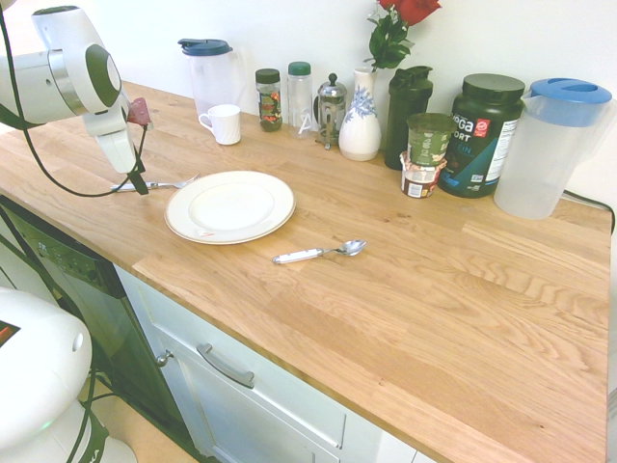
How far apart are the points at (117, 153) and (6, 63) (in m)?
0.192
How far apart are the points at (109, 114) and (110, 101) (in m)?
0.074
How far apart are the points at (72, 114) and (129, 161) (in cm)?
12.6
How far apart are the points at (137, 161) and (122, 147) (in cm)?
18.1
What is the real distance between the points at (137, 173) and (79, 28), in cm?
26.4
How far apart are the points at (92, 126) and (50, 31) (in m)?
0.144
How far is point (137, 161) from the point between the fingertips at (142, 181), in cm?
4.8
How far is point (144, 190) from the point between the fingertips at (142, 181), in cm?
5.0
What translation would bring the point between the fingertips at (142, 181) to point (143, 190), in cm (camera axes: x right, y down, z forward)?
2.0, 2.3, -4.0
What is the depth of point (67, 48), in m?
0.547
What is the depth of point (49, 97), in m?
0.546
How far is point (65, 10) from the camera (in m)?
0.570
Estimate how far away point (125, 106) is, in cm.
69.0
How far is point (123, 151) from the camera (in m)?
0.677
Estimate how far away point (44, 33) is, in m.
0.575
